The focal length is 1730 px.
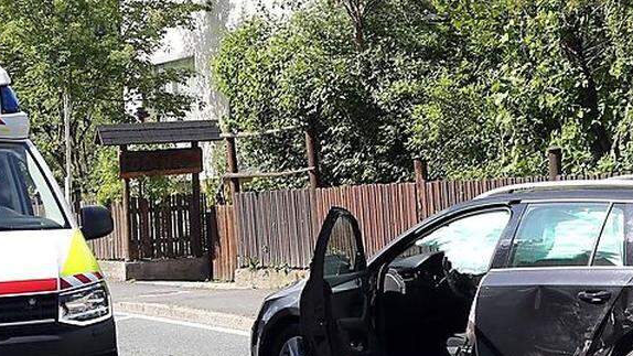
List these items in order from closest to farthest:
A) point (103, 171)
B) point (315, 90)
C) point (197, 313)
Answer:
point (197, 313) → point (315, 90) → point (103, 171)

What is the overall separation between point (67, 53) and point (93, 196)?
2841mm

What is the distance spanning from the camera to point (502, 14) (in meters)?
23.9

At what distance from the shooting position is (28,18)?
31.9 m

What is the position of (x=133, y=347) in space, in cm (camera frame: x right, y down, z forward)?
(-182, 170, 1721)

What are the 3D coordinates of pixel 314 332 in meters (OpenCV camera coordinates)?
(-0.01, 0.95, 10.68)

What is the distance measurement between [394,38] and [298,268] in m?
4.60

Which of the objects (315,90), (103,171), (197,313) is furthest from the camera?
(103,171)

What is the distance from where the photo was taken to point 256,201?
26454 mm

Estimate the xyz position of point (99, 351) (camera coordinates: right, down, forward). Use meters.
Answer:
(-1.17, 0.94, 9.29)

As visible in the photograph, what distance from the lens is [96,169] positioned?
33.0 m

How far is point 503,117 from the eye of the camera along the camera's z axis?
22.9m

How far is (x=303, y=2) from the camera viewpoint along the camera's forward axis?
28.8m

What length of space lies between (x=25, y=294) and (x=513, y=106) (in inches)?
572

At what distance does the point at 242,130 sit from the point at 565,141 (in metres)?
7.74

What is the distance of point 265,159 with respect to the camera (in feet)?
92.5

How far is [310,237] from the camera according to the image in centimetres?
2501

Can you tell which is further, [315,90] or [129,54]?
[129,54]

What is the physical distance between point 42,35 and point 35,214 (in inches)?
879

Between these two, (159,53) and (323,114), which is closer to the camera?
(323,114)

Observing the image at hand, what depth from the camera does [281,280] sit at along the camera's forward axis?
82.9 feet

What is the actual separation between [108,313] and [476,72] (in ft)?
51.6

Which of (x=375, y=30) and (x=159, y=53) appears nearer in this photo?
(x=375, y=30)
